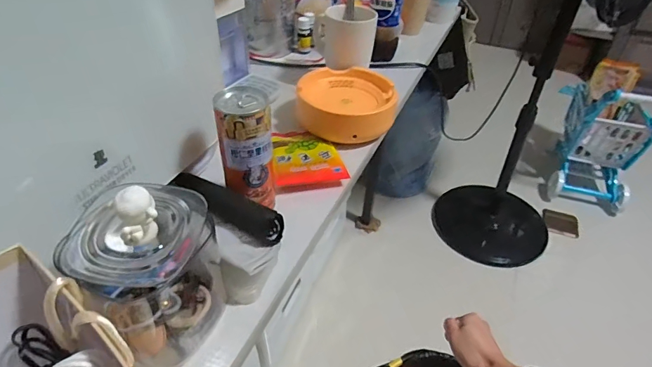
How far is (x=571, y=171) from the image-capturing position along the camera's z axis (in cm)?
150.5

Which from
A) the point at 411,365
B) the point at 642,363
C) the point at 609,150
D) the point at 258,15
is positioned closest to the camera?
the point at 258,15

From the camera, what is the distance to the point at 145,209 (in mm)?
261

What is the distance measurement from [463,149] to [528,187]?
0.36m

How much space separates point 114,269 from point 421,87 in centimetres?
113.4

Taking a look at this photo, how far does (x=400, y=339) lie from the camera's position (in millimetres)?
1074

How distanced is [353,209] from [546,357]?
764 millimetres

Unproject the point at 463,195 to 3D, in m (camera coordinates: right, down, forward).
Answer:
(0.489, 0.041, 1.430)

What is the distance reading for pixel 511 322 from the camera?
1.30 metres

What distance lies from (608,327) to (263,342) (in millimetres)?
1134

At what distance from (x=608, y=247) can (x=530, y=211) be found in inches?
11.14

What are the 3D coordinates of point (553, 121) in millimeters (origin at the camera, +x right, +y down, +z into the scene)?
(1197, -327, 2116)

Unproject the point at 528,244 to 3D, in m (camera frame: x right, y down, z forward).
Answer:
(0.713, 0.214, 1.414)

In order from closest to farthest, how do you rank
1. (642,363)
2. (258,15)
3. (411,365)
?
(258,15), (411,365), (642,363)

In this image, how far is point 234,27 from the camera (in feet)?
1.95

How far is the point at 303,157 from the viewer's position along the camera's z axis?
0.50 metres

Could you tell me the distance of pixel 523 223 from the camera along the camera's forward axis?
4.628 feet

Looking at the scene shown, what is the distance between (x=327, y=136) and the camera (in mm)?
532

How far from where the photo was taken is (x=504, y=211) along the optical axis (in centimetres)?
140.0

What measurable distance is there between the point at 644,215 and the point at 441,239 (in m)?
0.69

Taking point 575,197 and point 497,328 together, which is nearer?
point 497,328

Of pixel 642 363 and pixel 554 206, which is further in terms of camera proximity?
pixel 554 206
